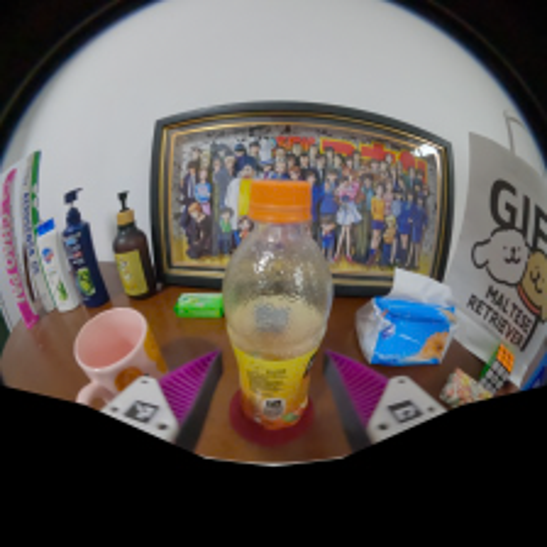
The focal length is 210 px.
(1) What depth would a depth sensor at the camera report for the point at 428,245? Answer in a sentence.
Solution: It's roughly 0.357 metres from the lens.
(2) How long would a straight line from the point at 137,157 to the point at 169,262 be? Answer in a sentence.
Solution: That's roughly 0.296 metres.
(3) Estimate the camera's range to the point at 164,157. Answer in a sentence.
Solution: That's 0.327 metres.
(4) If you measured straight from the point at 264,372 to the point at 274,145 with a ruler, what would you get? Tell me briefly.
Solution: Around 0.353 metres.
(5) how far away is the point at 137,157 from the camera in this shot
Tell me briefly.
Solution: Maybe 0.390 metres.
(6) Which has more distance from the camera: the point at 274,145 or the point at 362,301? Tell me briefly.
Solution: Farther: the point at 362,301
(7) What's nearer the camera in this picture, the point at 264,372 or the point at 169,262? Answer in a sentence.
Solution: That would be the point at 264,372.
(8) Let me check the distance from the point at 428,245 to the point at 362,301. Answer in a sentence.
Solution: They're about 0.192 metres apart.
